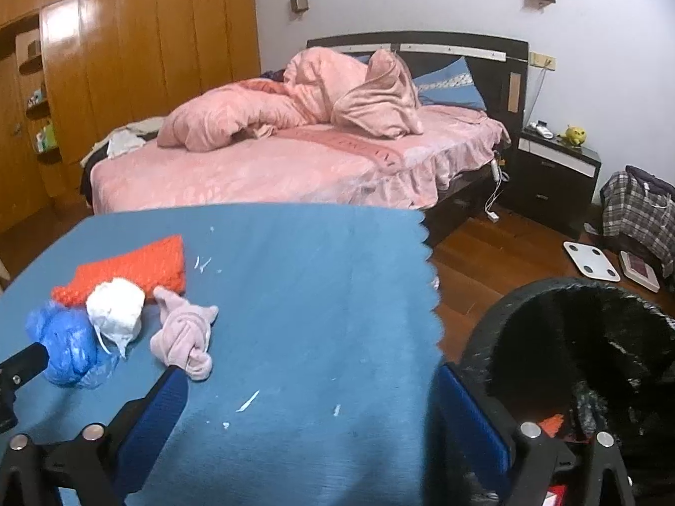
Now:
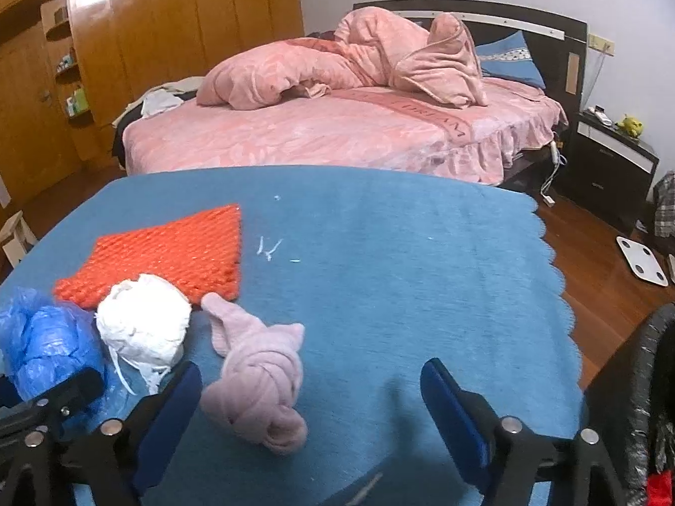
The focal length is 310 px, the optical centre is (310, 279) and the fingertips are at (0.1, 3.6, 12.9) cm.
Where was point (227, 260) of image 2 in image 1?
[173, 271]
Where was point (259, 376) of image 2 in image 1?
[182, 326]
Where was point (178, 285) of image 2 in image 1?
[139, 288]
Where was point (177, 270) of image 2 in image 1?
[138, 279]
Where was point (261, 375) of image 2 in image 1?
[184, 326]
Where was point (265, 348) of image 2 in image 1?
[186, 311]
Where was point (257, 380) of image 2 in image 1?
[181, 329]
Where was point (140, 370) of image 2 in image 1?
[115, 341]
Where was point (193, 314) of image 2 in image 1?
[149, 305]
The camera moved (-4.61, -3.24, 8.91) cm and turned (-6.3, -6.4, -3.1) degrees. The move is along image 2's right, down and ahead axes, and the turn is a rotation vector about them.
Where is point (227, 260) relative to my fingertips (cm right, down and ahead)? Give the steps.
In image 1: (173, 271)
Lens distortion: small
Corrected for the turn = (173, 271) rotated by (6.3, 6.4, 3.1) degrees = (213, 231)
Disparity in y = 231 - 260 = -29 px
Pixels from centre = 231 - 279 = -48 px
Depth = (focal length * move down - pixels from centre * move ahead) / disparity = (310 * (-3.24) - (-48) * 8.91) / (-29) = (-1004.4 - (-427.68)) / (-29) = -576.72 / (-29) = 19.9 cm
Right of the camera: about -5.6 cm
Down from the camera: about -1.2 cm
From the fingertips = (right, down, depth) - fingertips = (-5.6, -1.2, 19.9) - (0.1, 3.6, 12.9) = (-5.7, -4.8, 7.0) cm
If I closed now, would that point be between the fingertips? no
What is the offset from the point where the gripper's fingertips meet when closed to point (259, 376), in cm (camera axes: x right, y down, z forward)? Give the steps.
In image 1: (182, 326)
Lens distortion: small
Corrected for the turn = (182, 326) rotated by (6.3, 6.4, 3.1) degrees = (221, 285)
Disparity in y = 285 - 376 = -91 px
Pixels from centre = 285 - 279 = 6 px
Depth = (focal length * move down - pixels from centre * move ahead) / disparity = (310 * (-3.24) - 6 * 8.91) / (-91) = (-1004.4 - 53.46) / (-91) = -1057.86 / (-91) = 11.6 cm
Right of the camera: about -2.0 cm
Down from the camera: about 3.8 cm
From the fingertips = (right, down, depth) - fingertips = (-2.0, 3.8, 11.6) - (0.1, 3.6, 12.9) = (-2.1, 0.2, -1.3) cm
If I closed now, would that point be between the fingertips? maybe
